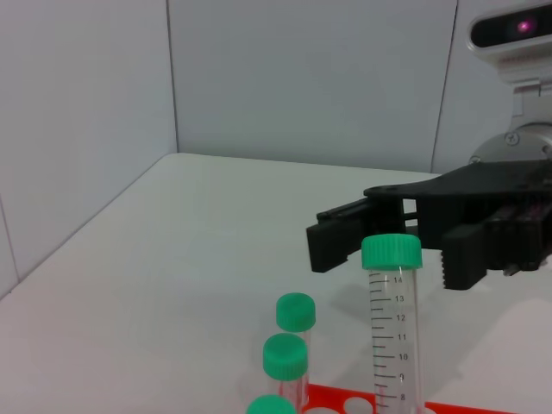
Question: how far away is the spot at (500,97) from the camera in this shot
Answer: about 72.9 centimeters

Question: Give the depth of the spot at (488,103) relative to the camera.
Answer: about 73.5 centimeters

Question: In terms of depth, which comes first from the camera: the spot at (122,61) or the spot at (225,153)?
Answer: the spot at (122,61)

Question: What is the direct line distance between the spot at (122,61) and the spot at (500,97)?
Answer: about 50.4 centimeters

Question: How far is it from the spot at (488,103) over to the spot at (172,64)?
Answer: about 45.7 centimeters

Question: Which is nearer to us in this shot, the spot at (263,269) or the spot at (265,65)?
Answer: the spot at (263,269)

